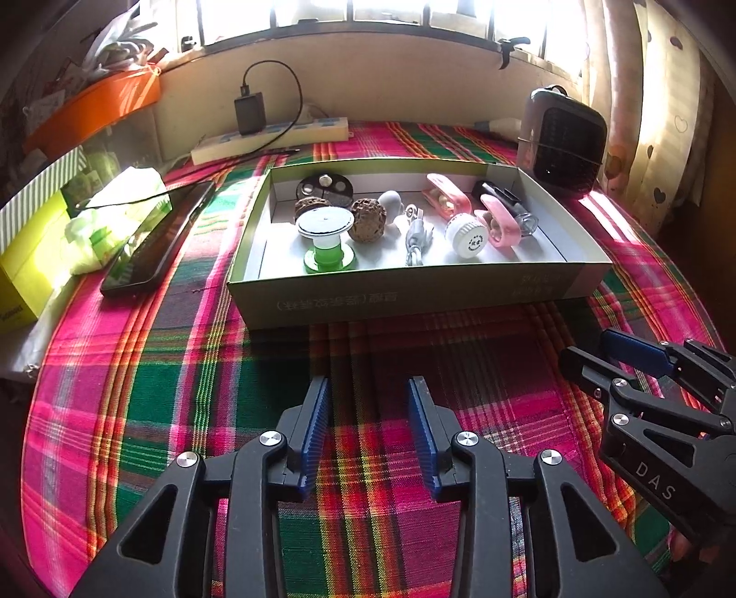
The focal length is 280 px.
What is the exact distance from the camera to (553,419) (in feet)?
0.38

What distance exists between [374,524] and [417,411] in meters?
0.05

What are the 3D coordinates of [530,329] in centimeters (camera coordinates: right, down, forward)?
(9.7, 1.0, 15.1)

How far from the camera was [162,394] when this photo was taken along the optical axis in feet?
0.40

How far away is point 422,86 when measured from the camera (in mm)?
407

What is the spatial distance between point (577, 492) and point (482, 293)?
115 millimetres

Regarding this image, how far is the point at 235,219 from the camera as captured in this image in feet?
0.73

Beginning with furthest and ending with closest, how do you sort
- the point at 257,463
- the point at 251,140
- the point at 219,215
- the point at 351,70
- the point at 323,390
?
the point at 351,70, the point at 251,140, the point at 219,215, the point at 323,390, the point at 257,463

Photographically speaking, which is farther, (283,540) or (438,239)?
(438,239)

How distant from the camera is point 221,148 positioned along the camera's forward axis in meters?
0.34

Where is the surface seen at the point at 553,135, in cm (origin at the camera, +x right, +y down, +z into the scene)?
(20.8, -19.9, 22.2)

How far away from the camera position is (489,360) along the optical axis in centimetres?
13.9

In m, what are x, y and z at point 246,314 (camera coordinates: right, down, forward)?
(-0.062, 0.001, 0.135)

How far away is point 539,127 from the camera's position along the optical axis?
0.22 m

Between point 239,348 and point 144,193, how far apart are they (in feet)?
0.80

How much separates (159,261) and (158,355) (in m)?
0.10

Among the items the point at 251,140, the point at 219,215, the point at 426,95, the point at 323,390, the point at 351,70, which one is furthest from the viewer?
the point at 426,95

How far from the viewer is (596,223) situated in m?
0.25

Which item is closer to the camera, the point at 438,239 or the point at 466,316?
the point at 466,316

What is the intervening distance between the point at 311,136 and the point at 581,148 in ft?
1.20

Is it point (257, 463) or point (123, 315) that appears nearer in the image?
point (257, 463)

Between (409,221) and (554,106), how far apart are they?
0.23m

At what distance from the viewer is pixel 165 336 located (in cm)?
14.5
